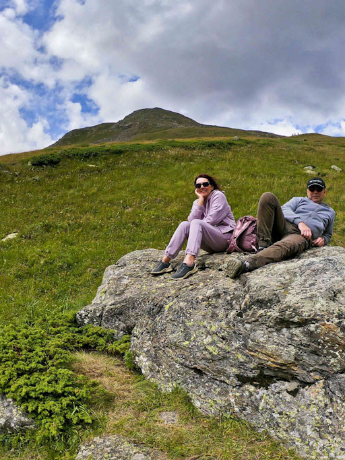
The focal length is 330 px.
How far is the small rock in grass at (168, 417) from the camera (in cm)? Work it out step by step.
Edges: (158, 417), (178, 417)
Real size ~ 32.8 cm
Size in pixels = 178 - 158 = 20 px
Depth = focal length * real size / size in pixels = 330 * 32.8 / 20 = 541.2 cm
